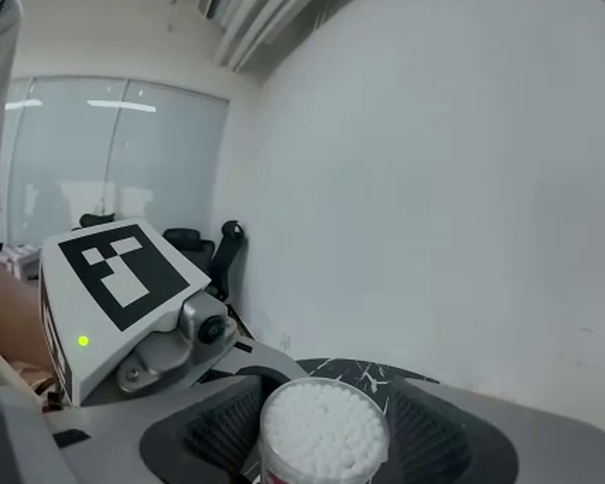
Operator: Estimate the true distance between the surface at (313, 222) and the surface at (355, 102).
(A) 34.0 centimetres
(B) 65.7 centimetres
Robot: B
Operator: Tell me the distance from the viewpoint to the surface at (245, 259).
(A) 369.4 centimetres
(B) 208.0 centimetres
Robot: B
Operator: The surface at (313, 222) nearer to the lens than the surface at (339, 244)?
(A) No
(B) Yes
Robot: A
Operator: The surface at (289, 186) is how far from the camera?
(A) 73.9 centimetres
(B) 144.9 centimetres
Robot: B
